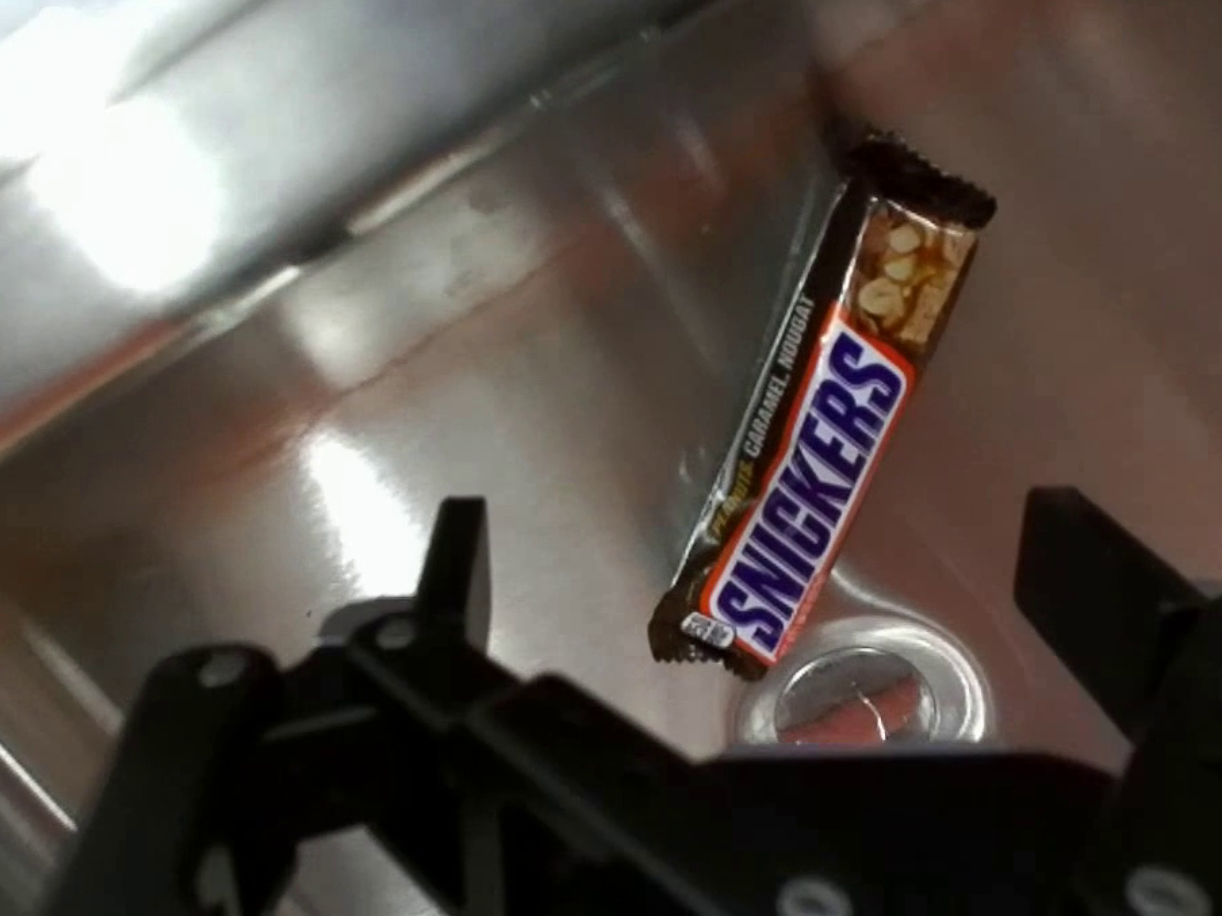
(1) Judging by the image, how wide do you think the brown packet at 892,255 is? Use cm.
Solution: 3.0
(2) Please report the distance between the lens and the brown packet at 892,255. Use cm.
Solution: 20.5
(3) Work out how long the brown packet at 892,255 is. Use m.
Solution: 0.124
